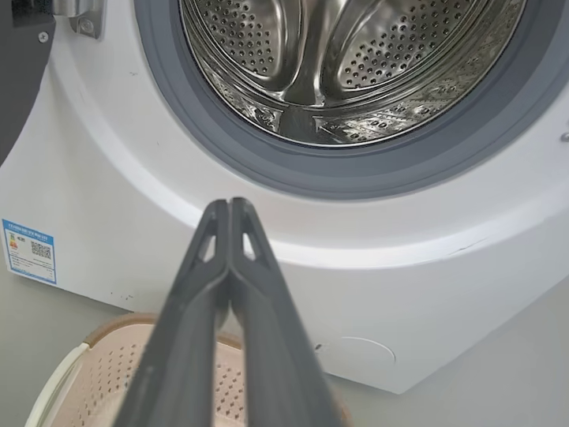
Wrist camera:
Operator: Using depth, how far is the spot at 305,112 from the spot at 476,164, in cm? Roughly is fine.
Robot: It's about 40cm.
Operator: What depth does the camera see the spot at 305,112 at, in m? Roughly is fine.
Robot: 0.72m from the camera.
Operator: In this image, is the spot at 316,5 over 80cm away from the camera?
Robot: no
